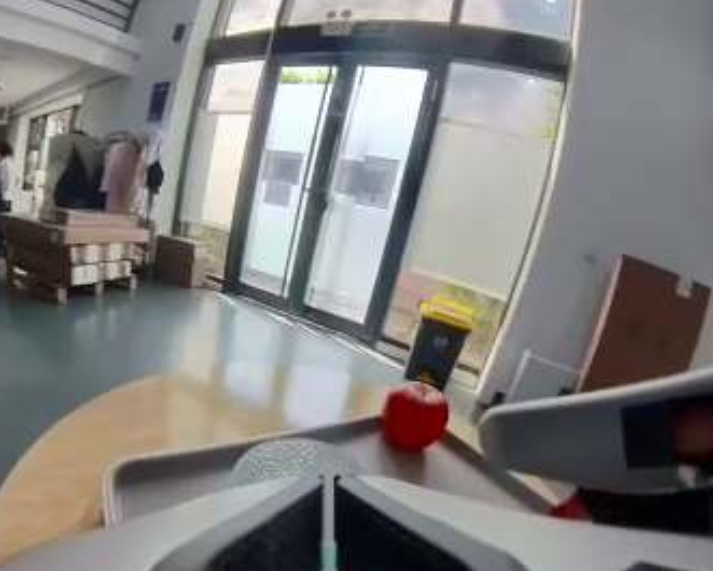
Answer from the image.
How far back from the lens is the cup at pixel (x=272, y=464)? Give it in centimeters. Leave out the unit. 16.0
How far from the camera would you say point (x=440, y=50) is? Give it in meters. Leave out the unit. 2.382
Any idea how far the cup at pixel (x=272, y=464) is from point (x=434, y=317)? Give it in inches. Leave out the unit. 81.3
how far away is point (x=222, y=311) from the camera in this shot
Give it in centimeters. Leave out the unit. 262.9
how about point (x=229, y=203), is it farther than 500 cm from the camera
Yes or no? no
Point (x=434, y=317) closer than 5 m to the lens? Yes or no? yes
